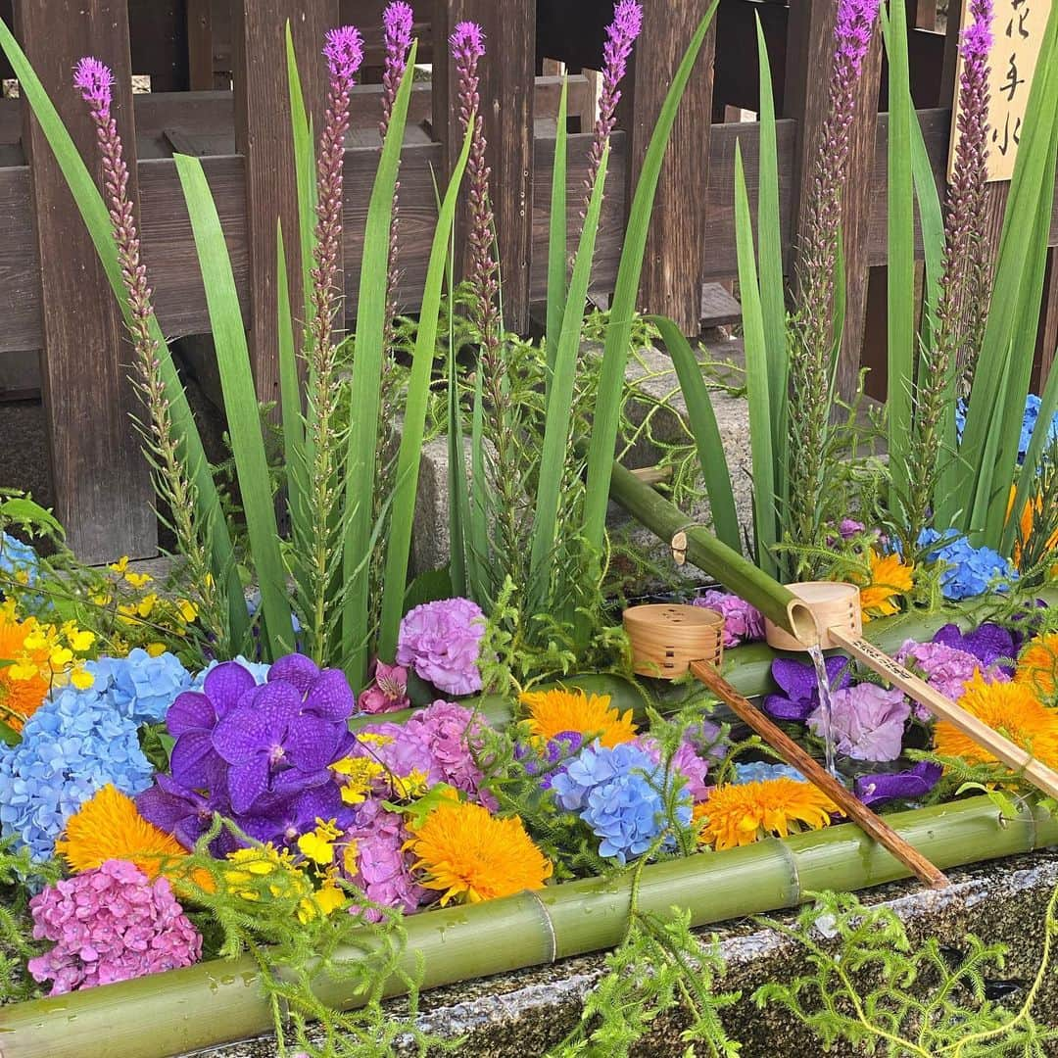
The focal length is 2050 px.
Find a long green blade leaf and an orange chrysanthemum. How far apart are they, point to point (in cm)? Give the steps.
Long green blade leaf: at (368, 385), depth ≈ 178.8 cm
Orange chrysanthemum: at (476, 854), depth ≈ 161.3 cm
Difference across the image ≈ 39.4 cm
Depth difference = 178.8 - 161.3 = 17.5 cm
Straight-line distance = sqrt(difference across the image^2 + depth difference^2) = sqrt(39.4^2 + 17.5^2) = 43.1 cm
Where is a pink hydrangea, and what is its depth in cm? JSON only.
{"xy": [109, 928], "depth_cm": 153.5}
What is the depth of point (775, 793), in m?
1.713
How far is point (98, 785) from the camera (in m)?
1.653
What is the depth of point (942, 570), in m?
2.007
